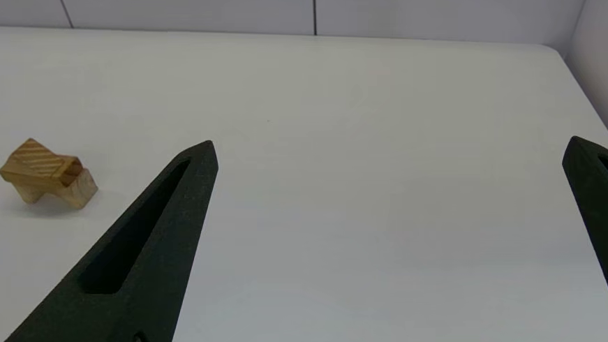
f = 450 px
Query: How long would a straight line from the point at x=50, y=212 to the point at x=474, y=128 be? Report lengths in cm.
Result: ~43.7 centimetres
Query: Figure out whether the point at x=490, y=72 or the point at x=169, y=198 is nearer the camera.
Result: The point at x=169, y=198
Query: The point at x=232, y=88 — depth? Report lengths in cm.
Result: ~58.5 centimetres
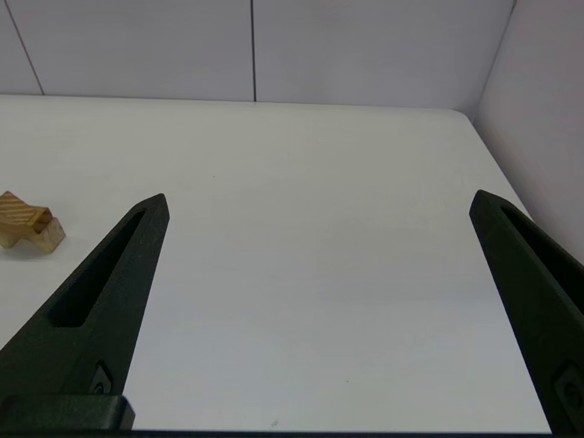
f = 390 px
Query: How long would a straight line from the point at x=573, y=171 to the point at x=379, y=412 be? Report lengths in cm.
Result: ~35.3 centimetres
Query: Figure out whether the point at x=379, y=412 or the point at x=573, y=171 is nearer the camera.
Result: The point at x=379, y=412
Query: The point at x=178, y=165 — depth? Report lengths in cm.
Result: ~53.6 centimetres
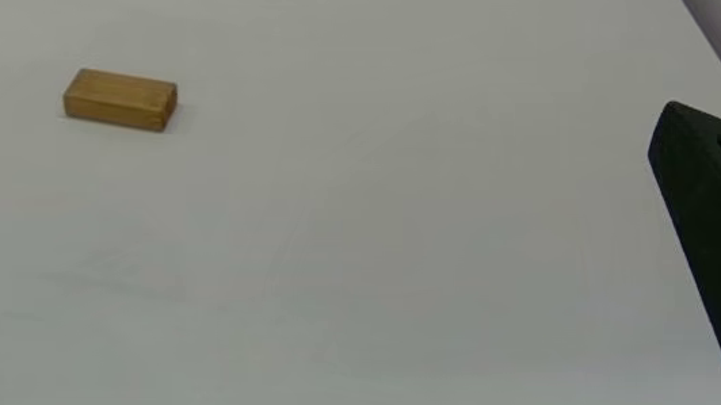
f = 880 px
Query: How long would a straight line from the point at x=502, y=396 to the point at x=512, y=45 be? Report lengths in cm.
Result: ~27.5 centimetres
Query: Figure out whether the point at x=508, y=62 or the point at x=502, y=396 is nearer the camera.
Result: The point at x=502, y=396
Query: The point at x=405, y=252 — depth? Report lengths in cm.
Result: ~42.4 centimetres
